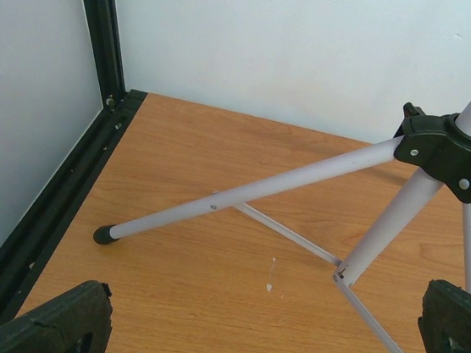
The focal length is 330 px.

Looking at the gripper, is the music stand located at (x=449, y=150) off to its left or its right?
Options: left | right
right

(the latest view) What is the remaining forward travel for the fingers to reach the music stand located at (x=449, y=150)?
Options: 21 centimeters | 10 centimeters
10 centimeters

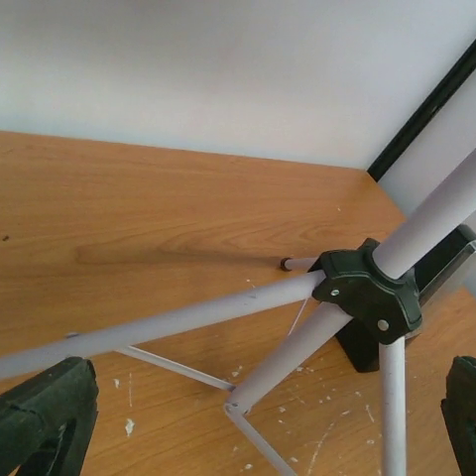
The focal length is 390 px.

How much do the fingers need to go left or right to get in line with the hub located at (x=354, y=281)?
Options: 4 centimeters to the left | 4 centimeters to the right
4 centimeters to the right

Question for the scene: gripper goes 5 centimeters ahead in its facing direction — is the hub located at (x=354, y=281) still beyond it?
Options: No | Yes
Yes

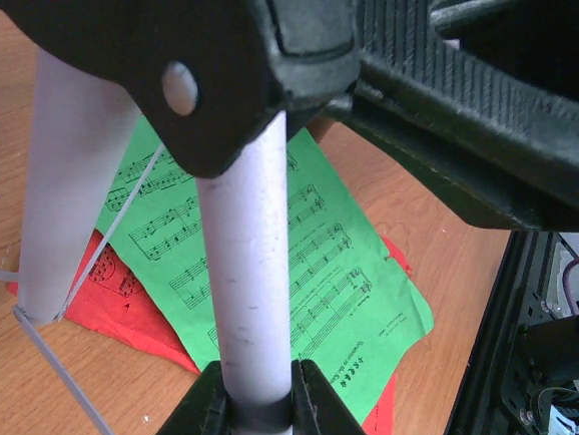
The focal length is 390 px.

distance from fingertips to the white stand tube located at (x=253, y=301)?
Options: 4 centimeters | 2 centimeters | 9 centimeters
4 centimeters

